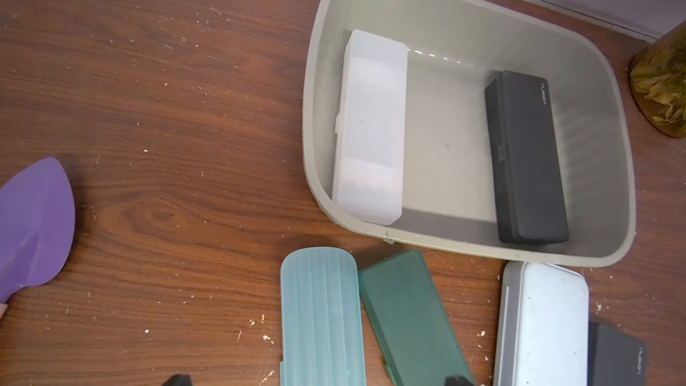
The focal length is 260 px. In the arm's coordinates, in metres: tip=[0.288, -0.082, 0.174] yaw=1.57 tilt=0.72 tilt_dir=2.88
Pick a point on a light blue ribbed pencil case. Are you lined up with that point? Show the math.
Light blue ribbed pencil case: at (323, 369)
Going straight down, the gripper lands at: (282, 324)
Error right in the image ~ 0.038 m
Error up in the image ~ -0.037 m
Image right, in the arm's axes = (cos(yaw), sin(yaw)) = (cos(1.57), sin(1.57)) = (0.001, 1.000)
Image up, in the arm's axes = (-sin(yaw), cos(yaw)) = (-1.000, 0.001)
Move = error right * image right + error up * image up = 0.038 * (0.001, 1.000) + (-0.037) * (-1.000, 0.001) = (0.037, 0.038) m
Goal = tip + move = (0.288, -0.082) + (0.037, 0.038) = (0.325, -0.044) m
Length of the move = sqrt(0.037**2 + 0.038**2) = 0.053 m
Lined up (within 0.02 m)? 0.053 >= 0.02, so no
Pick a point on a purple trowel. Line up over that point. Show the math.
Purple trowel: at (24, 228)
Going straight down, the gripper lands at: (282, 324)
Error right in the image ~ -0.218 m
Error up in the image ~ 0.078 m
Image right, in the arm's axes = (cos(yaw), sin(yaw)) = (cos(1.57), sin(1.57)) = (0.001, 1.000)
Image up, in the arm's axes = (-sin(yaw), cos(yaw)) = (-1.000, 0.001)
Move = error right * image right + error up * image up = -0.218 * (0.001, 1.000) + 0.078 * (-1.000, 0.001) = (-0.078, -0.218) m
Goal = tip + move = (0.288, -0.082) + (-0.078, -0.218) = (0.210, -0.300) m
Length of the move = sqrt((-0.078)**2 + (-0.218)**2) = 0.232 m
Lined up before moving (within 0.02 m)? 0.232 >= 0.02, so no
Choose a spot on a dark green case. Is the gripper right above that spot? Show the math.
Dark green case: at (418, 343)
Going straight down, the gripper lands at: (282, 324)
Error right in the image ~ 0.129 m
Error up in the image ~ -0.019 m
Image right, in the arm's axes = (cos(yaw), sin(yaw)) = (cos(1.57), sin(1.57)) = (0.001, 1.000)
Image up, in the arm's axes = (-sin(yaw), cos(yaw)) = (-1.000, 0.001)
Move = error right * image right + error up * image up = 0.129 * (0.001, 1.000) + (-0.019) * (-1.000, 0.001) = (0.019, 0.129) m
Goal = tip + move = (0.288, -0.082) + (0.019, 0.129) = (0.307, 0.047) m
Length of the move = sqrt(0.019**2 + 0.129**2) = 0.130 m
Lined up (within 0.02 m)? 0.130 >= 0.02, so no
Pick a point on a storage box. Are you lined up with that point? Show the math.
Storage box: at (467, 39)
Going straight down, the gripper lands at: (282, 324)
Error right in the image ~ 0.219 m
Error up in the image ~ 0.310 m
Image right, in the arm's axes = (cos(yaw), sin(yaw)) = (cos(1.57), sin(1.57)) = (0.001, 1.000)
Image up, in the arm's axes = (-sin(yaw), cos(yaw)) = (-1.000, 0.001)
Move = error right * image right + error up * image up = 0.219 * (0.001, 1.000) + 0.310 * (-1.000, 0.001) = (-0.310, 0.219) m
Goal = tip + move = (0.288, -0.082) + (-0.310, 0.219) = (-0.022, 0.137) m
Length of the move = sqrt((-0.310)**2 + 0.219**2) = 0.380 m
Lined up (within 0.02 m)? 0.380 >= 0.02, so no
